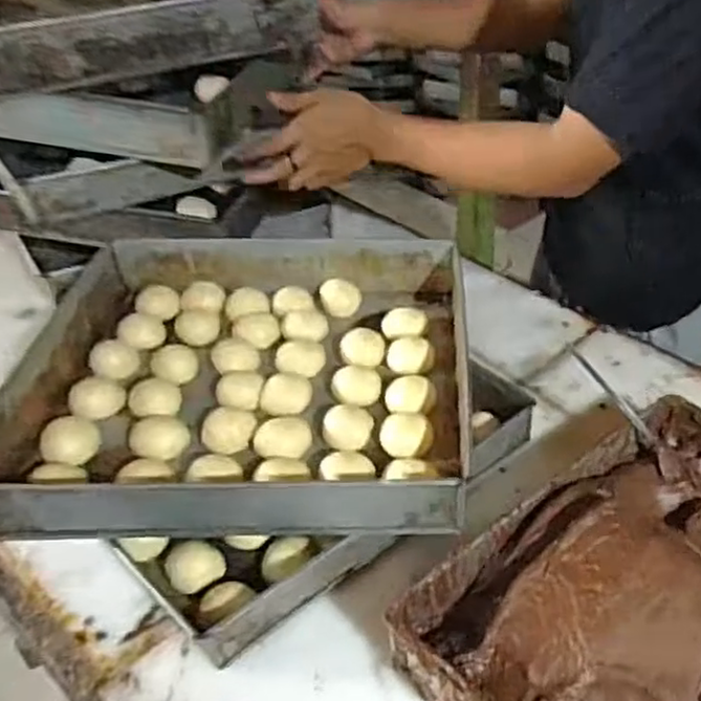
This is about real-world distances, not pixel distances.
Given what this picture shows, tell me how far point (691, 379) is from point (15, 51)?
0.816m

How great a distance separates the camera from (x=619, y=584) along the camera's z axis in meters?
0.511

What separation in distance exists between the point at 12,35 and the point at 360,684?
72.6 centimetres

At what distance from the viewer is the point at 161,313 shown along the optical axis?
2.956ft

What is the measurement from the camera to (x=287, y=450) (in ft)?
2.300

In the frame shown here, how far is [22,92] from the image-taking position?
90.6 cm

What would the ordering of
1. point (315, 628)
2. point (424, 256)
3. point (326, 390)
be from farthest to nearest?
point (424, 256)
point (326, 390)
point (315, 628)

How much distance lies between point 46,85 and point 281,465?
1.713 ft

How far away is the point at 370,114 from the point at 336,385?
36.1 cm

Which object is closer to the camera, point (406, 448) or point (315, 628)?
point (315, 628)

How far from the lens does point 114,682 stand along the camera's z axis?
593 millimetres

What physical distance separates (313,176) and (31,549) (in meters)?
0.529

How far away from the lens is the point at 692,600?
480 mm

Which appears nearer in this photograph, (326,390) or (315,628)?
(315,628)

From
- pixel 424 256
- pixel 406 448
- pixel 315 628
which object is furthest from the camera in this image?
pixel 424 256

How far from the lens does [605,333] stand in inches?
35.67

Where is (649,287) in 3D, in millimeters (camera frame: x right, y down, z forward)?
(393, -81, 908)

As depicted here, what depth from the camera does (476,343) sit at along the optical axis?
0.896m

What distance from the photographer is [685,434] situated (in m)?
0.705

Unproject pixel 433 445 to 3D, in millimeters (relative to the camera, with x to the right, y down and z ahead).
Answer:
(85, 96, 702)

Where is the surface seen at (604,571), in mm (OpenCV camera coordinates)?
(201, 176, 530)

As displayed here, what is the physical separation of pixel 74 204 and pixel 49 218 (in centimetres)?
3.4
